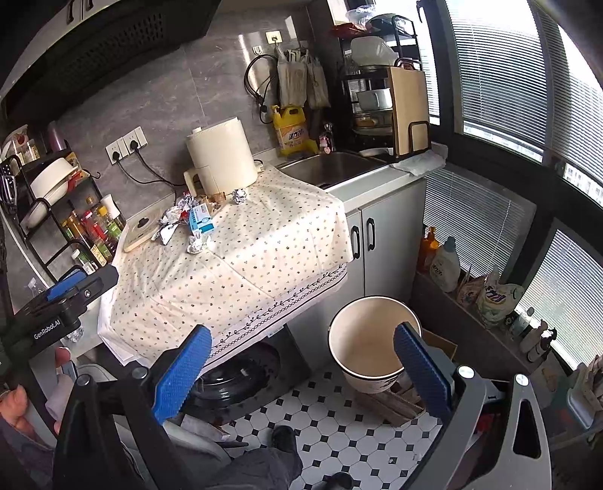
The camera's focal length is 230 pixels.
<question>Where in the image can you see a tiled floor?</question>
<answer>column 339, row 426</answer>
<question>Can you see the cream bin?</question>
<answer>Yes.</answer>
<question>Locate a sink with one point.</question>
<answer>column 332, row 168</answer>
<question>Which is closer to the camera if you compare the point at column 428, row 145 and the flowered cloth at column 264, row 256?</question>
<answer>The flowered cloth at column 264, row 256.</answer>
